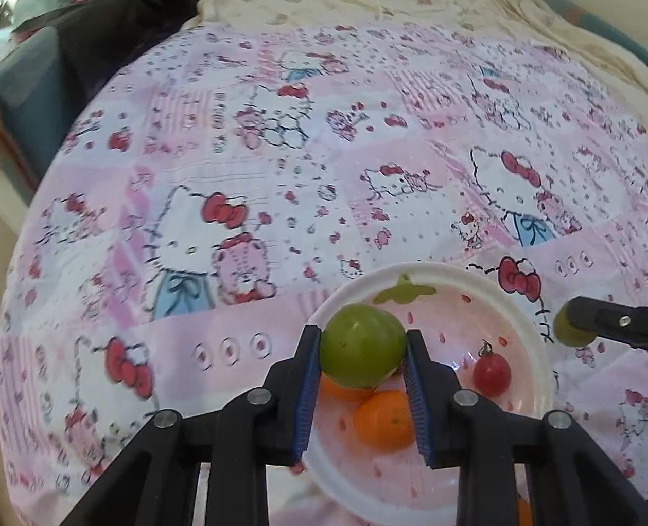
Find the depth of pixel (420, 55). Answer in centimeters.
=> approx. 44.7 centimeters
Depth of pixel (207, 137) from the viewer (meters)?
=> approx. 0.313 meters
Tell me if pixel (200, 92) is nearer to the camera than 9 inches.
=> no
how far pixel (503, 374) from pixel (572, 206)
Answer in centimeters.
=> approx. 22.9 centimeters
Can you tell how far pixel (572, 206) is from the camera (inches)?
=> approx. 10.9 inches
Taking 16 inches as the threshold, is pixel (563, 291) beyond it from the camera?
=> no
